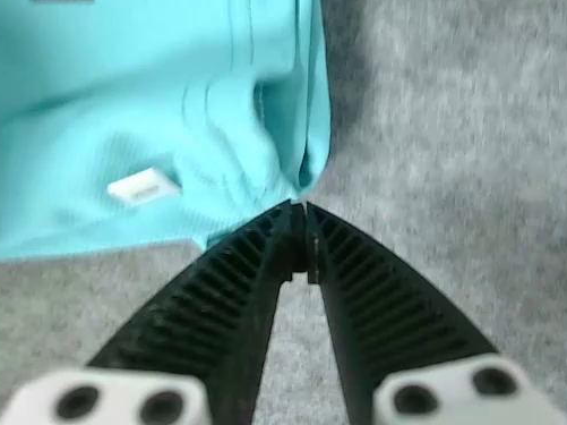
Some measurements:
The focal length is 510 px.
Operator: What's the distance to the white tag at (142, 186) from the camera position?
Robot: 16.9cm.
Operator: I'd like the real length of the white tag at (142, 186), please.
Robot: 2.0cm.
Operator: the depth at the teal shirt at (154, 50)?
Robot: 16.1cm.
